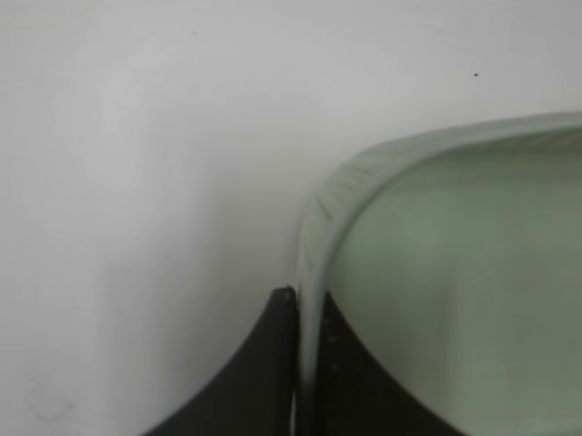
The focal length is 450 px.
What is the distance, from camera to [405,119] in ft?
0.683

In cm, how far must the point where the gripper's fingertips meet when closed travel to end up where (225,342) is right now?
9.4

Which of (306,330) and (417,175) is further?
(417,175)

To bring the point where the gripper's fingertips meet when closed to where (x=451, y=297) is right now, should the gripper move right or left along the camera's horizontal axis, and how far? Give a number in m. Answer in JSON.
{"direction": "right", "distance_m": 0.065}

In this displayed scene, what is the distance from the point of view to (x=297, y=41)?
193mm

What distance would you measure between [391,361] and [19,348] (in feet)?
0.503

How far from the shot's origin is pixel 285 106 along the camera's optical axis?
195mm

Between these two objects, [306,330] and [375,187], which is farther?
[375,187]

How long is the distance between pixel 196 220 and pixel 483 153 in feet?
0.404

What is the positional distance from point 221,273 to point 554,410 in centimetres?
16.2

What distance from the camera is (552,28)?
21.8 centimetres

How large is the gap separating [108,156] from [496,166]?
15.9 centimetres

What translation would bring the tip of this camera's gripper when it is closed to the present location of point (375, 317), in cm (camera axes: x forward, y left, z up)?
(6.4, -3.2, -1.5)

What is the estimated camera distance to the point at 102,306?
0.190 metres

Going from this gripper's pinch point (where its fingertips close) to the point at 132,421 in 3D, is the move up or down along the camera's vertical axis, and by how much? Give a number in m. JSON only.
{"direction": "down", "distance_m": 0.064}

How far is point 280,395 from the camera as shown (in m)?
0.072

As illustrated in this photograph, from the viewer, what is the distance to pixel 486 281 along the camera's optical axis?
190 millimetres

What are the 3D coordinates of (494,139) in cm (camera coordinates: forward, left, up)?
(18.4, -8.3, 2.6)

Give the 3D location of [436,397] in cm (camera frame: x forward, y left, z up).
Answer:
(19.3, -6.2, -8.3)

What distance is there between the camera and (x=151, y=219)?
18.9 cm

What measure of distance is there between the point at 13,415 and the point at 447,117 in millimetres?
232

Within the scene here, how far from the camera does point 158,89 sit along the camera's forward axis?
183mm

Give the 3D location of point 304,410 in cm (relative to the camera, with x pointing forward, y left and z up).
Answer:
(10.4, -0.3, -4.8)

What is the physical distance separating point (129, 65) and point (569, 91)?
20.9 centimetres

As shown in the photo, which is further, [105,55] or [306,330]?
[105,55]
